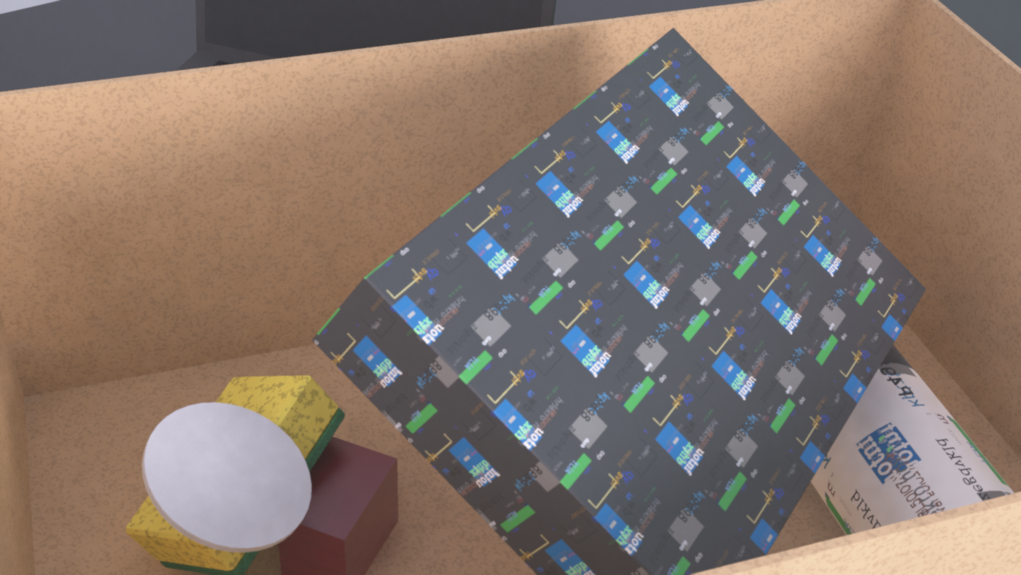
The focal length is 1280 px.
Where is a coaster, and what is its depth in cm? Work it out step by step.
Position in the image: (226, 477)
Edge pixels: (151, 435), (302, 519)
Size in the image = √((302 - 151)² + (519 - 435)²) = 173 px
Actual size ≈ 8.5 cm
Distance = focal length × actual size / size in the image = 1280 × 8.5 / 173 = 62.9 cm
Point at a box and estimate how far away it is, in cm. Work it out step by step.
Position in the image: (631, 330)
Edge pixels: (487, 177), (798, 501)
Size in the image = √((798 - 487)² + (501 - 177)²) = 449 px
Actual size ≈ 20.5 cm
Distance = focal length × actual size / size in the image = 1280 × 20.5 / 449 = 58.4 cm
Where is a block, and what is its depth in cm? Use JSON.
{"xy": [344, 513], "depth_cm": 68.4}
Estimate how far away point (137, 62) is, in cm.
113.8
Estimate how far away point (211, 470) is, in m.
0.636
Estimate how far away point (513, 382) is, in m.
0.534
